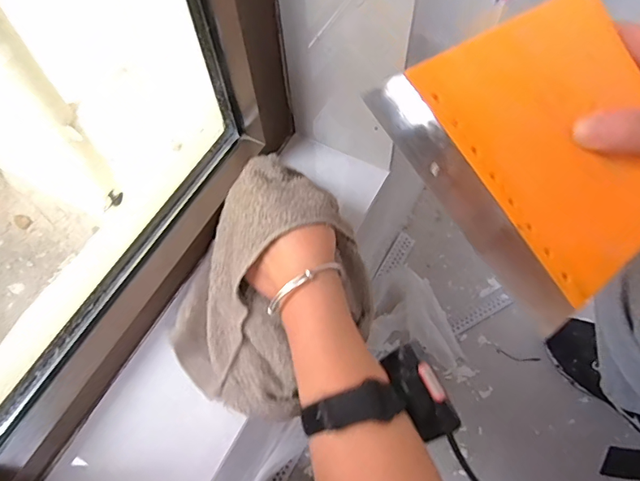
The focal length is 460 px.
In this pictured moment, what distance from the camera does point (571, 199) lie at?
0.254 m

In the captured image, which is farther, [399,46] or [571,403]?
[571,403]

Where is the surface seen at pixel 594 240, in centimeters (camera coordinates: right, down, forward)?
(15.4, 0.0, 25.8)

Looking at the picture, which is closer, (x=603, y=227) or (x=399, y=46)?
(x=603, y=227)

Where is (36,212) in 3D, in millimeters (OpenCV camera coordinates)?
(-916, -90, 1486)

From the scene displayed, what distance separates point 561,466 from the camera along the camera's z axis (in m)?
0.614

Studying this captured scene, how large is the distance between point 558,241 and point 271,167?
9.57 inches

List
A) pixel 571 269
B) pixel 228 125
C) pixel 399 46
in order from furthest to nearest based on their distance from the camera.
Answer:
pixel 228 125 > pixel 399 46 > pixel 571 269

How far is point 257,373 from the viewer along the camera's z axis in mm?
373

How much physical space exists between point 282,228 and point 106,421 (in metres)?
0.216

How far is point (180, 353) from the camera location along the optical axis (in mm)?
393

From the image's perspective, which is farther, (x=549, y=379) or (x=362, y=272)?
(x=549, y=379)

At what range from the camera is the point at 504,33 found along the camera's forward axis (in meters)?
0.238

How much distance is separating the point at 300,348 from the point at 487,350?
45.3 centimetres

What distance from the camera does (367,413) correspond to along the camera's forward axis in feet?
0.960

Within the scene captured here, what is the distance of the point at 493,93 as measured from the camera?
0.804 feet

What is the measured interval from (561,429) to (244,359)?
1.629 feet

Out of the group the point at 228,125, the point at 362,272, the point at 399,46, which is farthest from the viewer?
the point at 228,125

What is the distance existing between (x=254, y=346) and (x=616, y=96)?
11.89 inches

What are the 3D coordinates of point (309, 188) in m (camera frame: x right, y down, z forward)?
(-0.009, -0.045, 0.394)

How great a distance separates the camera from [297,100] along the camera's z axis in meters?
0.462

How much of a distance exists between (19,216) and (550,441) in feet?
5.200

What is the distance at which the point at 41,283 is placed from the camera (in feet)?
4.573
